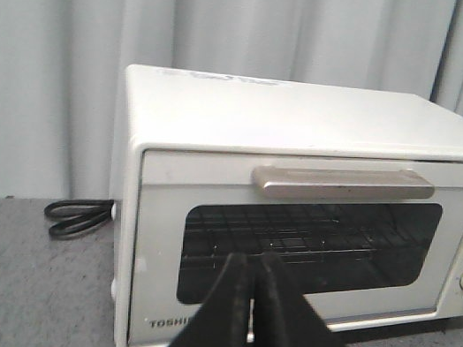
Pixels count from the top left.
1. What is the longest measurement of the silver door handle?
5.2 in
